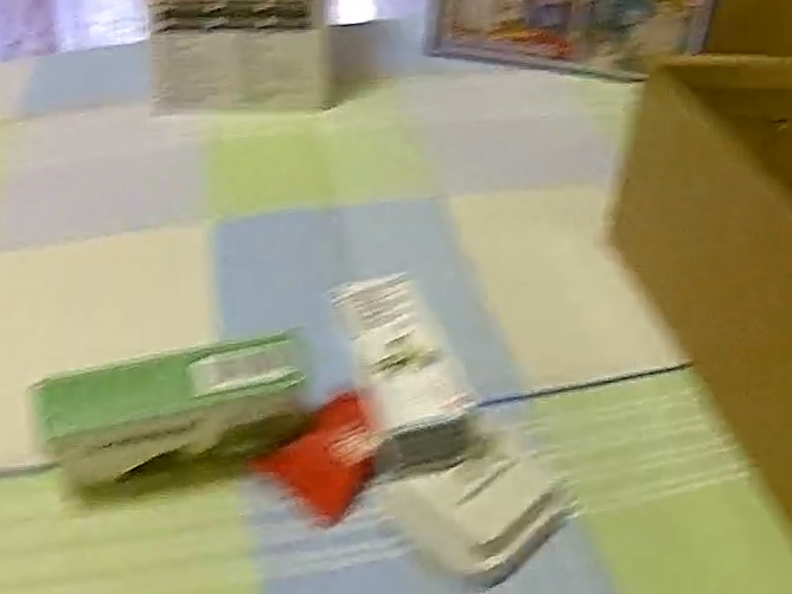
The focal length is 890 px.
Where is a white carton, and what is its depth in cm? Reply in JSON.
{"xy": [409, 369], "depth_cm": 38.2}
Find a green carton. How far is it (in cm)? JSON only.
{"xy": [165, 404], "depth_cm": 34.9}
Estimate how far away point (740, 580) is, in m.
0.369
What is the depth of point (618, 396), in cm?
44.3
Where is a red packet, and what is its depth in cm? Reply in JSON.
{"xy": [332, 459], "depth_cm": 38.3}
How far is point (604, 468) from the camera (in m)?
0.409
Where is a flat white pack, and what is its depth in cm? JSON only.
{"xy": [486, 517], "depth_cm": 35.2}
